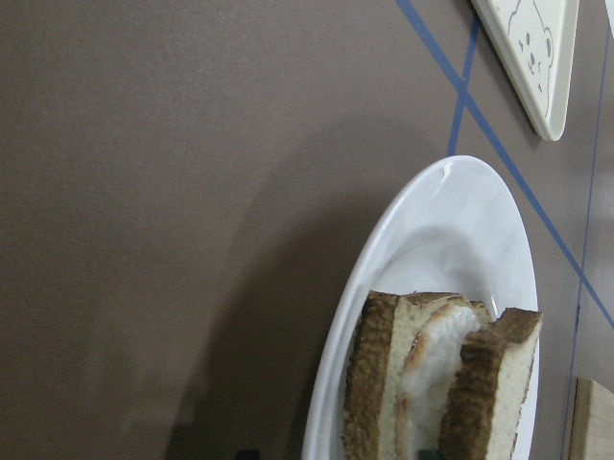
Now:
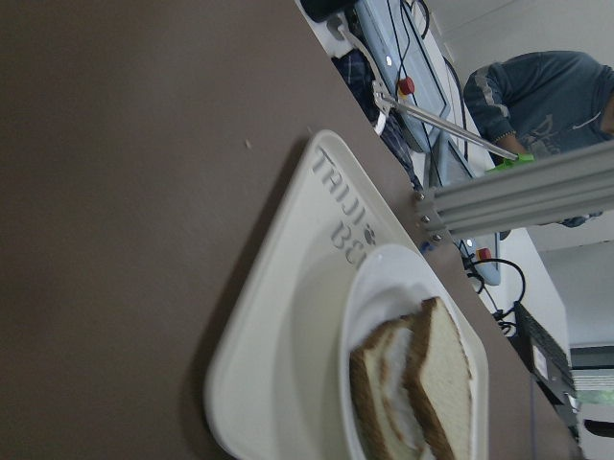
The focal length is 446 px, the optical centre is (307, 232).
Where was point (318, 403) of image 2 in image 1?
out of view
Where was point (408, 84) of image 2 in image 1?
out of view
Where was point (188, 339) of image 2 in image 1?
out of view
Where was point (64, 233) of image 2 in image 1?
out of view
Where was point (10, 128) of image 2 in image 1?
out of view
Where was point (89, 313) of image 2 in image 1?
out of view
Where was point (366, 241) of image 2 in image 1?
out of view
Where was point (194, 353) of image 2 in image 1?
out of view
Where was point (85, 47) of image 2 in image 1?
out of view
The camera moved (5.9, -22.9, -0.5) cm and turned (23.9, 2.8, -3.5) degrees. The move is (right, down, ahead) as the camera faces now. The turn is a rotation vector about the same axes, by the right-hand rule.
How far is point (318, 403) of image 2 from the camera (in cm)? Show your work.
In image 1: out of view, so can't triangulate
Depth ≈ 32.0 cm
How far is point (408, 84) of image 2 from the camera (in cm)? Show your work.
In image 1: out of view, so can't triangulate
Depth ≈ 74.7 cm
